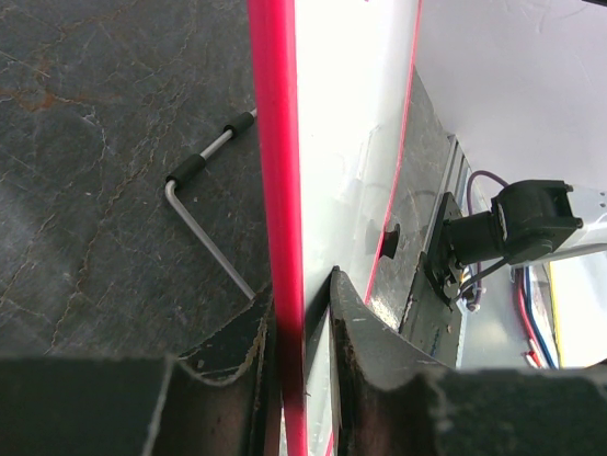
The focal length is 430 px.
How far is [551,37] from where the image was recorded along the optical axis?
2.146ft

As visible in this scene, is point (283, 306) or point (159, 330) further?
point (159, 330)

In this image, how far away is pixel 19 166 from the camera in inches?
6.97

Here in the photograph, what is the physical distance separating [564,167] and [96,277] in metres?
0.823

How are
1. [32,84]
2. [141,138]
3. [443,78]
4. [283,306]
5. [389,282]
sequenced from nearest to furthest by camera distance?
[283,306], [32,84], [141,138], [389,282], [443,78]

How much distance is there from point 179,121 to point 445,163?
1.769 feet

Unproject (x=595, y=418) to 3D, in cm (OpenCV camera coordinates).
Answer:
(2.2, 1.4, 3.1)

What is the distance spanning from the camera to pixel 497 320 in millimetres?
684

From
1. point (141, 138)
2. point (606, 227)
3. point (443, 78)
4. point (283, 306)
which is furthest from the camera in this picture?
point (443, 78)

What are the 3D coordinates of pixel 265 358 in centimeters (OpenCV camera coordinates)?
(-0.8, 2.7, 8.8)

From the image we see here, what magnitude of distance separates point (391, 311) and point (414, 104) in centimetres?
37.2

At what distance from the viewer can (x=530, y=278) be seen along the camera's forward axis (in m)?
0.875

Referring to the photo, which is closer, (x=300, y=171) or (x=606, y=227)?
(x=300, y=171)

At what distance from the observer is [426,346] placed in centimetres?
44.1

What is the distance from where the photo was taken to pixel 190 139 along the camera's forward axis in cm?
25.7

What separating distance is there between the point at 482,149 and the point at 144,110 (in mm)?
707

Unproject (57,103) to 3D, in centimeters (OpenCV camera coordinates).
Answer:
(-11.3, -5.7, 19.8)

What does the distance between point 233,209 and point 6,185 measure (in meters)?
0.125

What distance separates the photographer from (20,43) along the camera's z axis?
0.628 feet

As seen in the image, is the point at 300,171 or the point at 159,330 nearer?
the point at 300,171

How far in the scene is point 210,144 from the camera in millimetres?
271

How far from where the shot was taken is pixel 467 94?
746 millimetres

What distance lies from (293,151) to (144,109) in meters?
0.187
